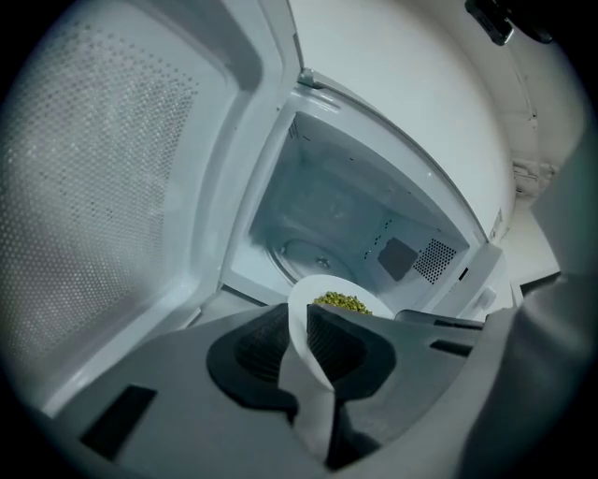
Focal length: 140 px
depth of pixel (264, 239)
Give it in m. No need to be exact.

About 0.25 m.

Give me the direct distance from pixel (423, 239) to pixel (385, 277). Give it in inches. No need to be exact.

About 4 in.

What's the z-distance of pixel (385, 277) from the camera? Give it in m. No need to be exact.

About 0.27 m.

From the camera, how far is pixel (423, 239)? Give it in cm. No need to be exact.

About 22 cm.

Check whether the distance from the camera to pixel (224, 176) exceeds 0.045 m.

Yep.

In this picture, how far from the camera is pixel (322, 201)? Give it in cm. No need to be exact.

About 37 cm.

